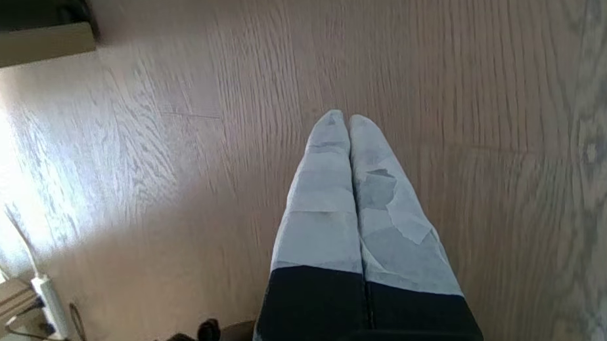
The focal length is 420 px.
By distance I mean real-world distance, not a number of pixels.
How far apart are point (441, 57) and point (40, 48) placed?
1.763 ft

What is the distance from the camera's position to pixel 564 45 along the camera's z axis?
1.019 ft

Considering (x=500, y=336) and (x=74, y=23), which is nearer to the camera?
(x=500, y=336)

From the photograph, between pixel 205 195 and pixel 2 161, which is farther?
pixel 2 161

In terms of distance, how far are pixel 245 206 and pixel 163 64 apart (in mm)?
231

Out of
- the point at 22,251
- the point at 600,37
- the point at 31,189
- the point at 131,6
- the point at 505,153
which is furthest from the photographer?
the point at 22,251

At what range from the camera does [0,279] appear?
64.80 inches

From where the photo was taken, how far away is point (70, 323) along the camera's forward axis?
1.30 meters

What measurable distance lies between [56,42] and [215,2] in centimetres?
27.2

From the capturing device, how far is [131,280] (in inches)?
37.16

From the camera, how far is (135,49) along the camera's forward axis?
2.008ft

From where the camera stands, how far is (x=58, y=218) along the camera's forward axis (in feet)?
3.50

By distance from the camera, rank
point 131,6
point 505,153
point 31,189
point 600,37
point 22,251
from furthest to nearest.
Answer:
point 22,251 > point 31,189 > point 131,6 > point 505,153 > point 600,37

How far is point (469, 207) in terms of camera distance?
1.337 feet

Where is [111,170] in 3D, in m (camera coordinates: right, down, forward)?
(-0.362, -0.001, 0.799)

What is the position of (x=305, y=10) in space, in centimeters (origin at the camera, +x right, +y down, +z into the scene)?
(0.1, -16.4, 42.6)

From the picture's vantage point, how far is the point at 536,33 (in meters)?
0.32

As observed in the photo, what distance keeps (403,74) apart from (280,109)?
160 millimetres

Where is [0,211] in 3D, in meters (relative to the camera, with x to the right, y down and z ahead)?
(-0.946, 0.128, 1.323)

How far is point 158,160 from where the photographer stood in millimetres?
693

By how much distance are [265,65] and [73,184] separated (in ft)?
2.15

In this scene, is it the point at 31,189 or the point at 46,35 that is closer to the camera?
the point at 46,35

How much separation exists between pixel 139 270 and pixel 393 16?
2.474 ft
